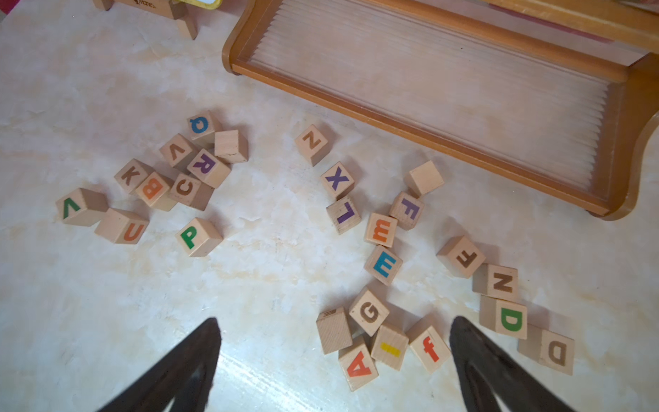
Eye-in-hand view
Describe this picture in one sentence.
Small wooden blocks with colourful letters are scattered on a pale marbled surface below a wooden frame, with dark gripper fingers at the bottom edge.

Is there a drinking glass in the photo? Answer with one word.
No

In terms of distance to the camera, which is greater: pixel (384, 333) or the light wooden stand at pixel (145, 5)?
The light wooden stand at pixel (145, 5)

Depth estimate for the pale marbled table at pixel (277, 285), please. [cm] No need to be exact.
28 cm

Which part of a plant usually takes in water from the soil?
The roots

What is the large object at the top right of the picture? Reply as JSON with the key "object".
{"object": "wooden frame with a ridged clear panel"}

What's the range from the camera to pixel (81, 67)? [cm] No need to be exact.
35 cm

